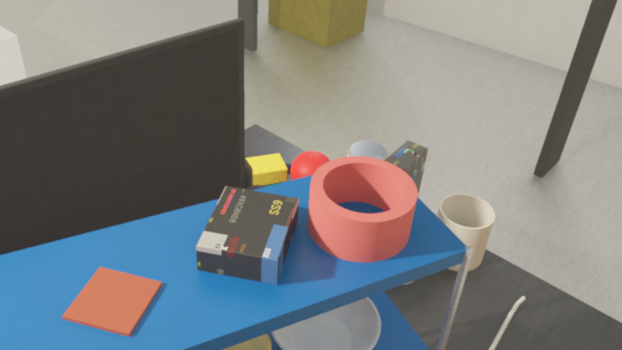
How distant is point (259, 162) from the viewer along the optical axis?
1.21m

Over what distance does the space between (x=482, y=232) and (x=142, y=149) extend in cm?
56.2

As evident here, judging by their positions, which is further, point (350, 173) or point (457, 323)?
point (457, 323)

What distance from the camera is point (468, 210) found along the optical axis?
1.09m

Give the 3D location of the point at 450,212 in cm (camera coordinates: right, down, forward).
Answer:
(24.5, 6.6, 109.4)

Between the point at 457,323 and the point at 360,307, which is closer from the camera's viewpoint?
the point at 360,307

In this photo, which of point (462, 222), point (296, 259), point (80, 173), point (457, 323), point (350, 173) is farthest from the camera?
point (462, 222)

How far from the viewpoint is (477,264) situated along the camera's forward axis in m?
1.06

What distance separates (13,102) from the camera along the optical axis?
0.60m

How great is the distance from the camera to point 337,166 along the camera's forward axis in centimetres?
59.9

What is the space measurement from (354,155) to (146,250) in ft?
2.01

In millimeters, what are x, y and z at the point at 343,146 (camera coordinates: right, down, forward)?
(144, -122, 2730)

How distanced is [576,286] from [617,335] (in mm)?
1250

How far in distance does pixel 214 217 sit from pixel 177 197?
0.28m

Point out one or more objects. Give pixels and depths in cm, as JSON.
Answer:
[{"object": "box", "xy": [248, 235], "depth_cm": 53.9}, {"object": "sponge", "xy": [268, 169], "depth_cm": 119.3}, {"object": "tile", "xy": [113, 301], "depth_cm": 50.6}]

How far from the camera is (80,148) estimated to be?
2.225 feet

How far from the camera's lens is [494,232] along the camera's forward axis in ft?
7.65

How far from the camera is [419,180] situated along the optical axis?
1.08 m
